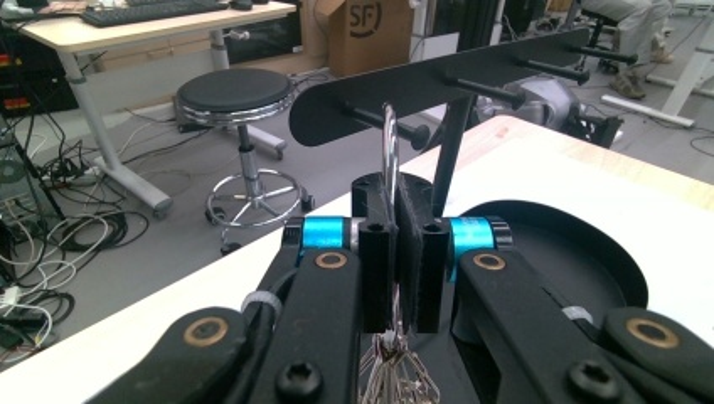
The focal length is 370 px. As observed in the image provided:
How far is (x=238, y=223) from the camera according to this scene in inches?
50.34

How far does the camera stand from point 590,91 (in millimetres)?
2456

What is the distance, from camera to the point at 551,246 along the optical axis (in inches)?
13.71

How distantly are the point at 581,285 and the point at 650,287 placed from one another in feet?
0.204

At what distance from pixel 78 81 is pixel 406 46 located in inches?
74.14

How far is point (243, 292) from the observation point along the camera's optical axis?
31.2 cm

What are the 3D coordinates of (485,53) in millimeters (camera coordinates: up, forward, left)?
(79, 194, -69)

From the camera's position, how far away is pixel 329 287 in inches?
2.58

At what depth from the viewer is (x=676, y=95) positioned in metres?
2.071

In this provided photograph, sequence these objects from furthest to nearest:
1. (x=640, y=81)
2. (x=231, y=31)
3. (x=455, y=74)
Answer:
(x=640, y=81)
(x=231, y=31)
(x=455, y=74)

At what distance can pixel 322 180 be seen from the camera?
5.115 ft

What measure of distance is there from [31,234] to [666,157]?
269.8 centimetres

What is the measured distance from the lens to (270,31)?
2.455m

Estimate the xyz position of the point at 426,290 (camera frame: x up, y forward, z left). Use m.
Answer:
(-0.020, 0.085, -0.016)

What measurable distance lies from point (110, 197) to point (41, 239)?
0.262m

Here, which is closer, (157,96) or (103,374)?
(103,374)

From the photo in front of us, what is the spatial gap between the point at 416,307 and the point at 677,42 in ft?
13.406

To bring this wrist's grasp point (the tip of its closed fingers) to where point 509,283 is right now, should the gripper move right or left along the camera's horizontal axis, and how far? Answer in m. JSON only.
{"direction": "right", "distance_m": 0.018}

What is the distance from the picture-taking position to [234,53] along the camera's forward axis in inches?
90.76

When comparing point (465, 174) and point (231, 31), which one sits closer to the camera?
point (465, 174)

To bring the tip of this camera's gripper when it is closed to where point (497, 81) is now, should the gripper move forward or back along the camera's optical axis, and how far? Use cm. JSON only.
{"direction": "forward", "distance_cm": 9.7}

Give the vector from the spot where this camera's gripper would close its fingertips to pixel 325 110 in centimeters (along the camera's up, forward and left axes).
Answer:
(4.4, 3.1, 2.2)

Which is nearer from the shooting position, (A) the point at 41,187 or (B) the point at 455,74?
(B) the point at 455,74

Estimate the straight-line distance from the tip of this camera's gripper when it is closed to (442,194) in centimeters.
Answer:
15.0

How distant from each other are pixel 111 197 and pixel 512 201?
1508 millimetres

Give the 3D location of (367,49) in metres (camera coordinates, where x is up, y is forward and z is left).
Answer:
(0.991, 2.371, -0.070)

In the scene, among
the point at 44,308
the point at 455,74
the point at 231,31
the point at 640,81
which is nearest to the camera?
the point at 455,74
